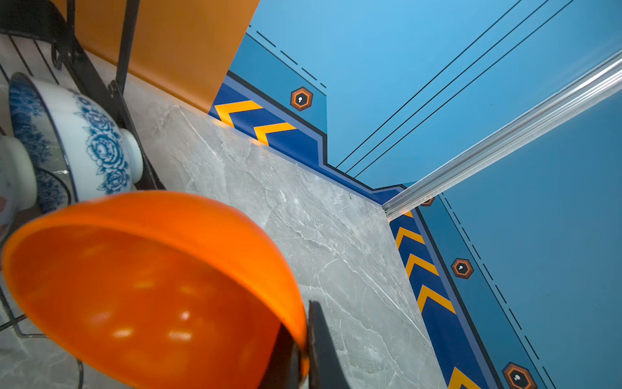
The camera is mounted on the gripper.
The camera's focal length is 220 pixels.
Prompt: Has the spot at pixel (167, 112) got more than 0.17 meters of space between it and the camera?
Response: Yep

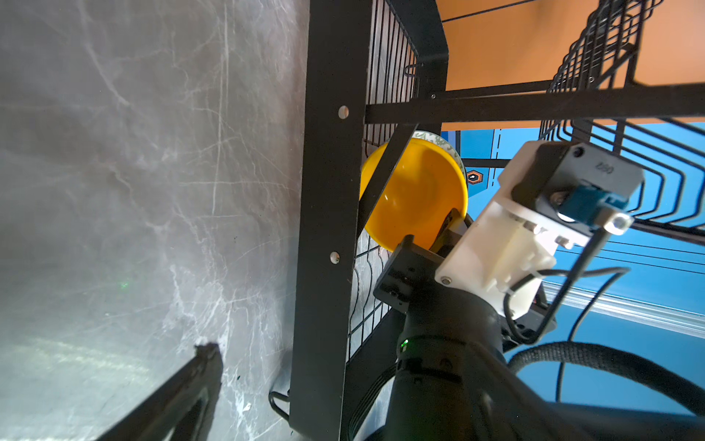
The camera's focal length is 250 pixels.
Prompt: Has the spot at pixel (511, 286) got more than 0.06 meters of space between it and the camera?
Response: Yep

